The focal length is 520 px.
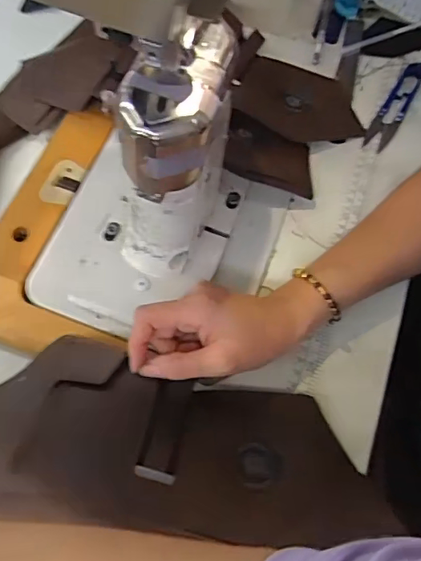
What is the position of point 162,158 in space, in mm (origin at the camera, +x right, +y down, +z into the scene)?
(-27, -68, 287)

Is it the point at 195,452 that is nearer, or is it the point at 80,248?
the point at 195,452

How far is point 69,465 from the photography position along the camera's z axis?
354 mm

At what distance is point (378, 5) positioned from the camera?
54.1 centimetres

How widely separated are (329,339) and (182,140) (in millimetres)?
208

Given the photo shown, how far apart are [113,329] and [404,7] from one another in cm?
45.4

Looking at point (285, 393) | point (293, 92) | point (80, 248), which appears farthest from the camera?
point (293, 92)

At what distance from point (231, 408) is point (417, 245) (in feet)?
0.62

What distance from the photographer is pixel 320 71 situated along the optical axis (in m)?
0.53

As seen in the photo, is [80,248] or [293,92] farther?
[293,92]

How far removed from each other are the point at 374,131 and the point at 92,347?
33.0 centimetres

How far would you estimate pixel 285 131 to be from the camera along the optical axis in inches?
18.35

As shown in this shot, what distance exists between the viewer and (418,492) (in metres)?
0.36

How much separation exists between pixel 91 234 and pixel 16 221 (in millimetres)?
65

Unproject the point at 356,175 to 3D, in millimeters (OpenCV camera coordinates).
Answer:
(134, -97, 476)

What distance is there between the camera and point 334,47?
21.07 inches

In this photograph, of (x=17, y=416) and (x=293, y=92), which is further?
(x=293, y=92)

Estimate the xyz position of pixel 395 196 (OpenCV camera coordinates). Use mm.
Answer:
(150, -68, 420)

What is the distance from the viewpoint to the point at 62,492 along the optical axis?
346 millimetres

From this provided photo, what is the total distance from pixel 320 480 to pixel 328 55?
409 millimetres

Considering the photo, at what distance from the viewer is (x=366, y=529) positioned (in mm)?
346

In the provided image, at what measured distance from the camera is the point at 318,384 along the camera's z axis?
1.303ft

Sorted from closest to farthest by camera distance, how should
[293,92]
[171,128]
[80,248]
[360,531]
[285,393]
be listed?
[171,128] → [360,531] → [285,393] → [80,248] → [293,92]
